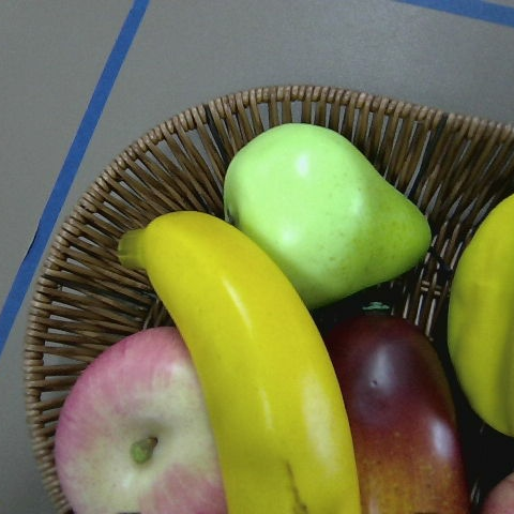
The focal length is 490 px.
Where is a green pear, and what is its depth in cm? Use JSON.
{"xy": [316, 215], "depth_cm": 18.0}
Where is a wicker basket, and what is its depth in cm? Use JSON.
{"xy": [104, 289], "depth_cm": 24.4}
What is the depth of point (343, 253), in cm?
18.3
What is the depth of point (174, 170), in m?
0.239
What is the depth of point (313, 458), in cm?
14.1
